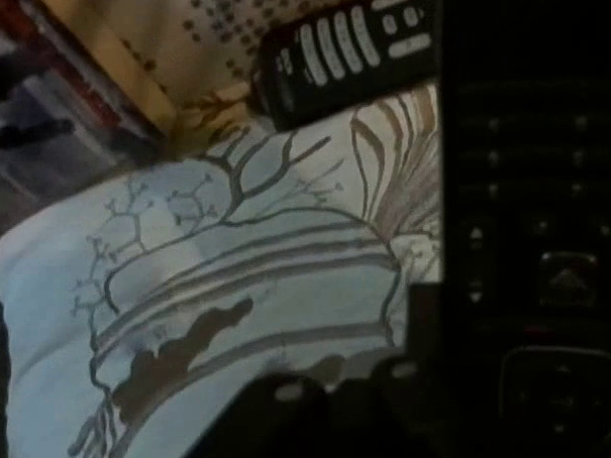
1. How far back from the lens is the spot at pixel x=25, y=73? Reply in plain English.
The distance from the camera to the spot at pixel x=25, y=73 is 33.7 cm.
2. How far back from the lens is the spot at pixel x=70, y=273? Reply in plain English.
The distance from the camera to the spot at pixel x=70, y=273 is 33.5 cm.
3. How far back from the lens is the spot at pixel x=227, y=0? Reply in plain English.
The distance from the camera to the spot at pixel x=227, y=0 is 35.2 cm.
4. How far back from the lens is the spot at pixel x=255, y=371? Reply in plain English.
The distance from the camera to the spot at pixel x=255, y=371 is 25.6 cm.
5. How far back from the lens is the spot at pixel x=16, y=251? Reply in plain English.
The distance from the camera to the spot at pixel x=16, y=251 is 37.3 cm.
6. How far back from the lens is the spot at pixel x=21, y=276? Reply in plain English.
The distance from the camera to the spot at pixel x=21, y=276 is 36.1 cm.
